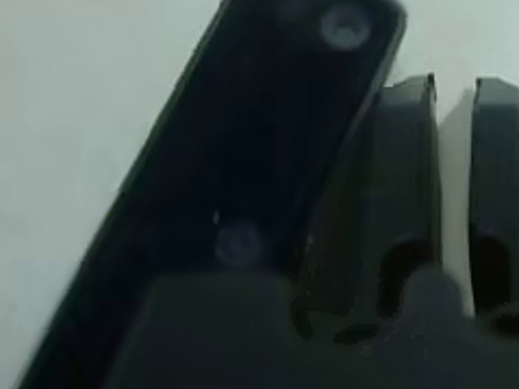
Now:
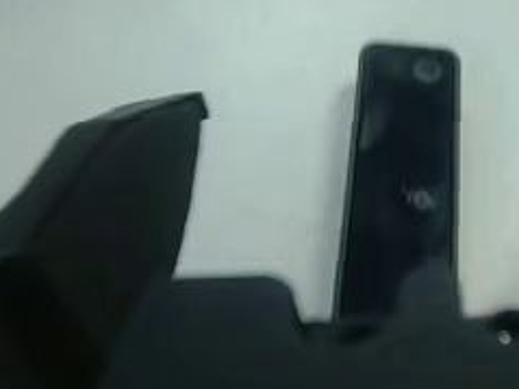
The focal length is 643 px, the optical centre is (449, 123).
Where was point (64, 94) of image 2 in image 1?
out of view
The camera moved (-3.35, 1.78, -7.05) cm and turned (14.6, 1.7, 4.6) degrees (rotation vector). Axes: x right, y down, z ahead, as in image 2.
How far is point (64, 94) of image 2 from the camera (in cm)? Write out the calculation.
In image 1: out of view, so can't triangulate
Depth ~ 17.3 cm
